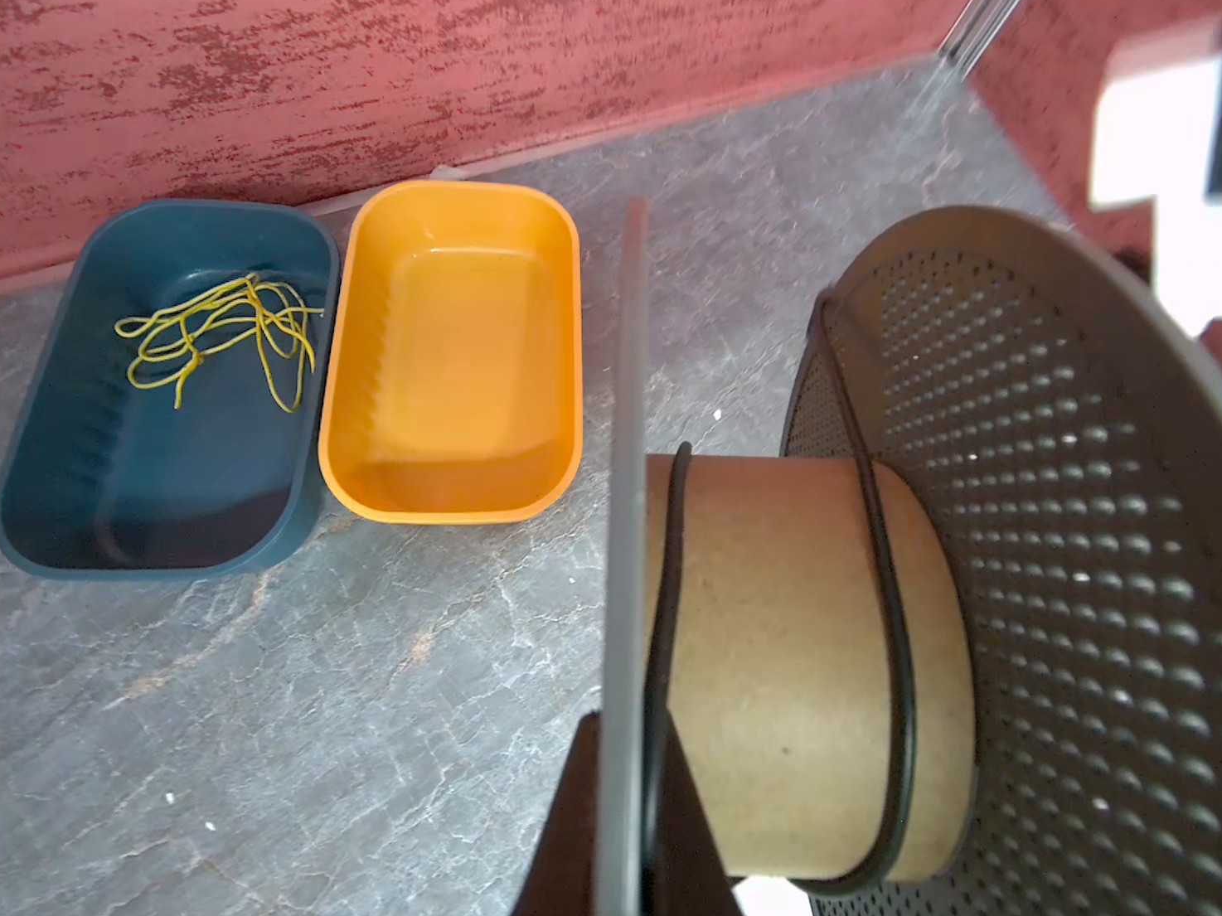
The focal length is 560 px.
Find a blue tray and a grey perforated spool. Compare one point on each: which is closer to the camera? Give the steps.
Blue tray: pixel (140, 490), depth ~ 38.3 cm
Grey perforated spool: pixel (1195, 780), depth ~ 6.0 cm
Depths: 6.0 < 38.3
Closer to the camera: grey perforated spool
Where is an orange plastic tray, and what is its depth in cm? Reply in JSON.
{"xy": [449, 424], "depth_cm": 42.9}
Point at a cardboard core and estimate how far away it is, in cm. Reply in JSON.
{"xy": [781, 693], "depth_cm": 9.6}
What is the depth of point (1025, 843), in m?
0.085
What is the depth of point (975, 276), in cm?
10.0
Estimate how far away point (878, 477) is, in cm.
12.3
